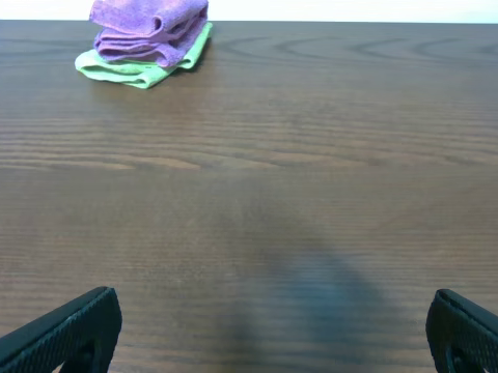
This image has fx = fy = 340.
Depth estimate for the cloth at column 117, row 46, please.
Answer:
38.3 cm.
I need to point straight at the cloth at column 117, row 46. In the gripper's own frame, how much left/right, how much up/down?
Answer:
Left 17.6 cm, up 4.9 cm.
